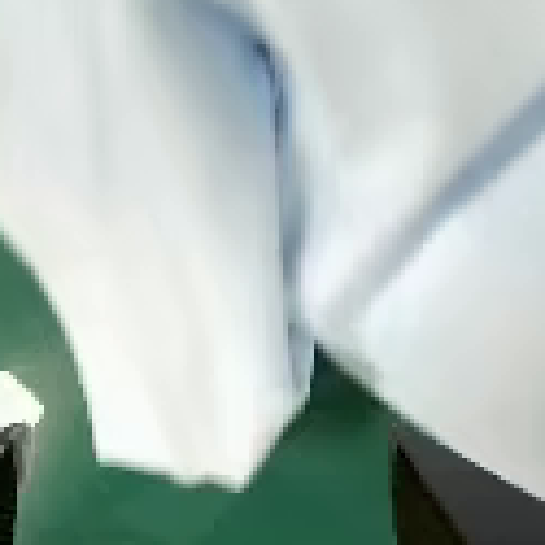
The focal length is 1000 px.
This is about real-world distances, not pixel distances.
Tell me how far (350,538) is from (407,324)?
7.7 centimetres

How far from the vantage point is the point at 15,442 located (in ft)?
0.517

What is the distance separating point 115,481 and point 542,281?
159mm

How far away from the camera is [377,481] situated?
300mm

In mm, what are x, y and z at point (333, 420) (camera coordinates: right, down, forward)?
(18, 44, 300)

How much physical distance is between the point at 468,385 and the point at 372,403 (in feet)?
0.097

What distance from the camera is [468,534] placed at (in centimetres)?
12.9

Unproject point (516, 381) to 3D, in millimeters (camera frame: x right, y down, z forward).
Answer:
(64, 29, 272)

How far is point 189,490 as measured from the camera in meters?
0.328

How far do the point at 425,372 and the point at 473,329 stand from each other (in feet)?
0.062

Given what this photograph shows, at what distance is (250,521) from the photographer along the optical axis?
1.056 feet

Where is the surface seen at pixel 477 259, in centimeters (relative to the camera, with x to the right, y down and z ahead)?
(5.2, -0.3, 26.4)

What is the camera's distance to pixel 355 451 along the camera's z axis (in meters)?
0.300

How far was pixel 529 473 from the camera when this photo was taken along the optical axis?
0.913 feet

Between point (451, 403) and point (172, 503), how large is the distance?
0.345 feet

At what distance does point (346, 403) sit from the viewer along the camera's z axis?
0.973 feet

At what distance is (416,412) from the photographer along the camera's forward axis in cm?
28.5
